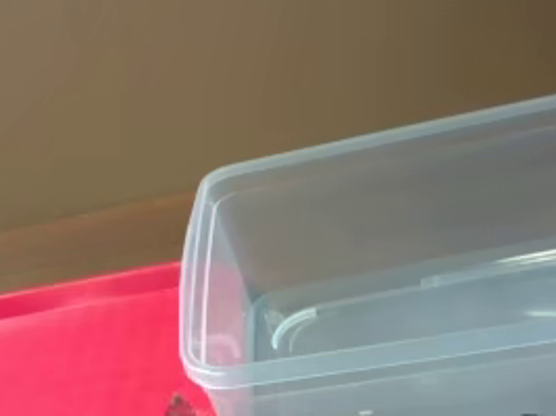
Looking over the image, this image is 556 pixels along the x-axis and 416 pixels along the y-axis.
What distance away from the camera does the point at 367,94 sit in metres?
0.60

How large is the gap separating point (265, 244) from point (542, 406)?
187 mm

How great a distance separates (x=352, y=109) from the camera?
1.991 ft

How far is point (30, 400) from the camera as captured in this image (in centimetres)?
39.8

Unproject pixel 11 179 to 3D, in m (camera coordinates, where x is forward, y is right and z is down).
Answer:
(0.616, -0.254, -0.027)

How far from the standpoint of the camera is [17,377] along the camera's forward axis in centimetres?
42.1

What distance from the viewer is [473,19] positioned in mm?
580

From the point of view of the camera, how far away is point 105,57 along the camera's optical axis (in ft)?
1.88

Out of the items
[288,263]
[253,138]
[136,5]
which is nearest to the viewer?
[288,263]

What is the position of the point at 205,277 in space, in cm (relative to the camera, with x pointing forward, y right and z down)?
(30.1, -3.3, 3.1)

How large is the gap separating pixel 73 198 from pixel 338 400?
1.452 feet

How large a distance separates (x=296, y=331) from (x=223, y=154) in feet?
0.81

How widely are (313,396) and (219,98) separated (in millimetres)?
389

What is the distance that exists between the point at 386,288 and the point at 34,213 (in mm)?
368

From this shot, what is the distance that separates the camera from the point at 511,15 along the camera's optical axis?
22.86 inches

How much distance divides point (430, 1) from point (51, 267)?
0.38 metres

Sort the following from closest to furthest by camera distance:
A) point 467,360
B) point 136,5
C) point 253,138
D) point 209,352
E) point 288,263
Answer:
point 467,360, point 209,352, point 288,263, point 136,5, point 253,138

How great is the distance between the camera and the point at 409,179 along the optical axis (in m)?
0.39

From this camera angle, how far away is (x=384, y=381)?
0.24 meters

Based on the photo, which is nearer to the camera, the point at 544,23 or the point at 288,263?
the point at 288,263

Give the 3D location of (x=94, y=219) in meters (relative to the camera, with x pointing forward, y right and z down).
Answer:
(0.615, -0.172, 0.011)

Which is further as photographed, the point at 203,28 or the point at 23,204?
the point at 23,204
